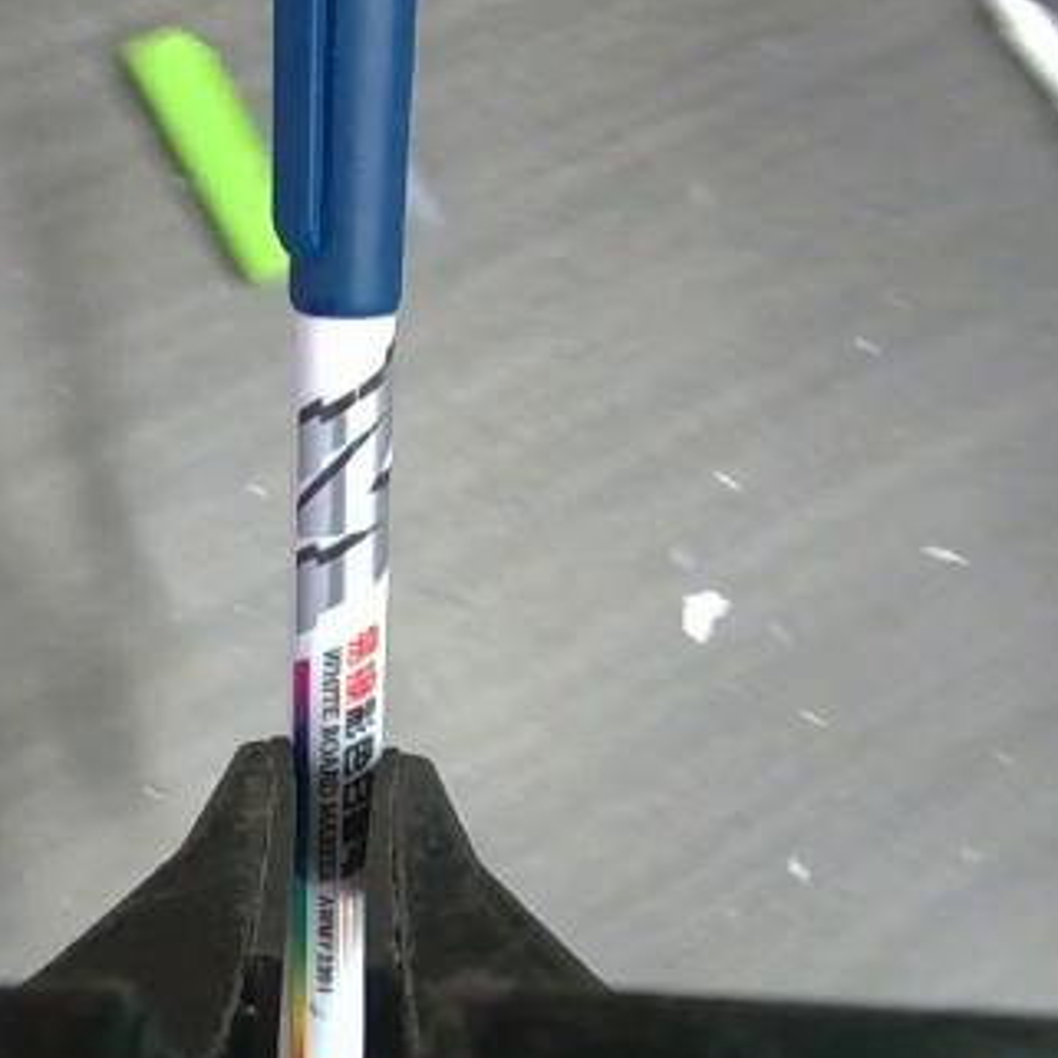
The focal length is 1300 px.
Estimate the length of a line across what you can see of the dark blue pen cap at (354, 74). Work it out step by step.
True span ≈ 1.2 cm
Endpoints: (273, 70), (408, 77)
Span in the image = √((408 − 273)² + (77 − 70)²) = 135 px
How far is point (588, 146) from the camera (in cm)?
24.2
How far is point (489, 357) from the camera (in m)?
0.240
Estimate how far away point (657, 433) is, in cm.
25.4
